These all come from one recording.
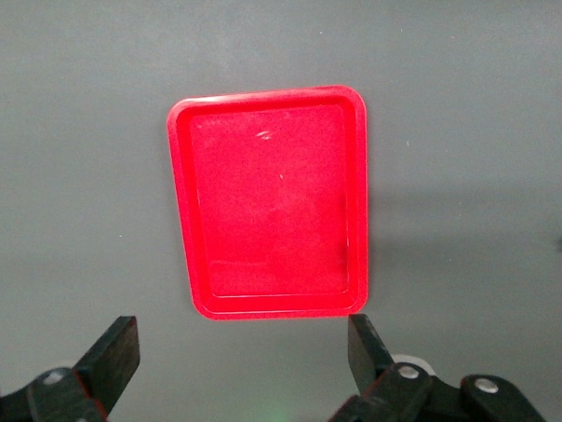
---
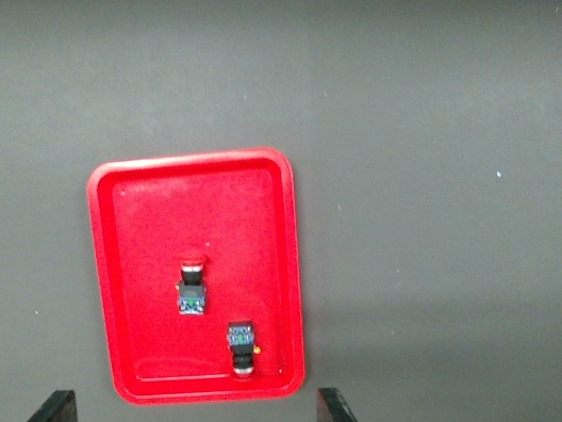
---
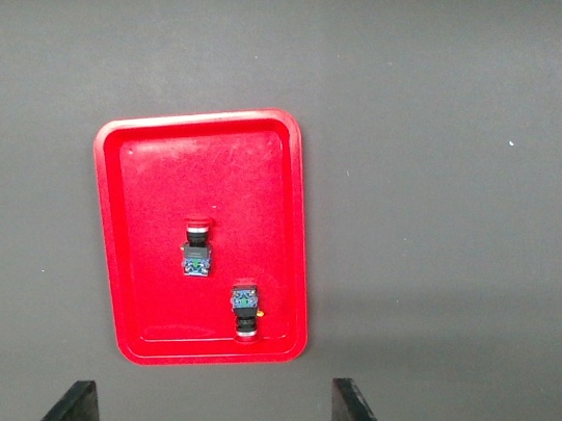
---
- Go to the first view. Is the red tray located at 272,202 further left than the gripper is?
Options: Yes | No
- No
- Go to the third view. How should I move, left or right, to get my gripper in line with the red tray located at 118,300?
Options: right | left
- left
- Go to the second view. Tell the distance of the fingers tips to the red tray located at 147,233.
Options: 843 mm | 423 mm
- 423 mm
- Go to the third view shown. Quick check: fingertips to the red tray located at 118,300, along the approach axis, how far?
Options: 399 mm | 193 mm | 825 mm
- 399 mm
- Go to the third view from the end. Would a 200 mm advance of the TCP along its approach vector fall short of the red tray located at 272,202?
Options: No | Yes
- Yes
